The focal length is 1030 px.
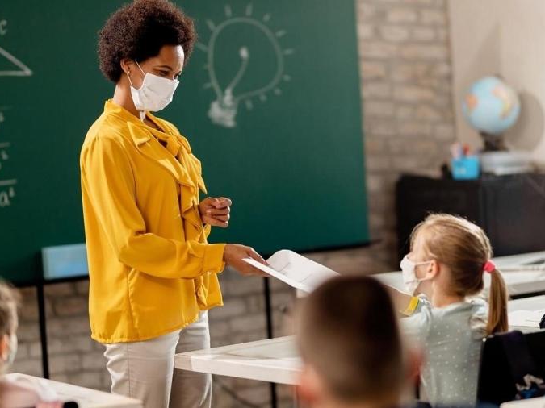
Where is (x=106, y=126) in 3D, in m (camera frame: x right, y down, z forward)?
(-0.45, -0.21, 2.82)

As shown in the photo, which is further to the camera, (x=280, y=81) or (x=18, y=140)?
(x=280, y=81)

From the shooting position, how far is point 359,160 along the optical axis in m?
5.53

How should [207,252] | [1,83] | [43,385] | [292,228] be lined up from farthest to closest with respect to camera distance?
[292,228] → [1,83] → [207,252] → [43,385]

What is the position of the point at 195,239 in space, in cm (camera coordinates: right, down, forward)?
(-22, 10, 298)

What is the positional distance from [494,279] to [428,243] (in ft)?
0.62

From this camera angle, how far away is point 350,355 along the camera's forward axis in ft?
4.52

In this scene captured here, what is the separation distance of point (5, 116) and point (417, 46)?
8.60ft

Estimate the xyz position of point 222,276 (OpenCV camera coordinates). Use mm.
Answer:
(-259, 375, 5349)

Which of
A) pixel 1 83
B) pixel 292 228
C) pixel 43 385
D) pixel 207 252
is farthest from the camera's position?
pixel 292 228

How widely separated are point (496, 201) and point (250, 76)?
147 centimetres

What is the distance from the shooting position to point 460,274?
262 centimetres

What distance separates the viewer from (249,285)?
17.8 feet

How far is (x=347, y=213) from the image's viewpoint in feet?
18.0

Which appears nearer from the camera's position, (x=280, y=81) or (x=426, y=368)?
(x=426, y=368)

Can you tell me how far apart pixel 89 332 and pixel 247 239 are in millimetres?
885

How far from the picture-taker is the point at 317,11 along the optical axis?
5.42 m

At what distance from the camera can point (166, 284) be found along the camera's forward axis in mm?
2855

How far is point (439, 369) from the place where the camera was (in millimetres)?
2541

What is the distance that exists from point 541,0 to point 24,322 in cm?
326

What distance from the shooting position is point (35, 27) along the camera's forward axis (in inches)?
178

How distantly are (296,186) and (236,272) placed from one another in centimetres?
55

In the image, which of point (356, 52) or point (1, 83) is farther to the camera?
point (356, 52)
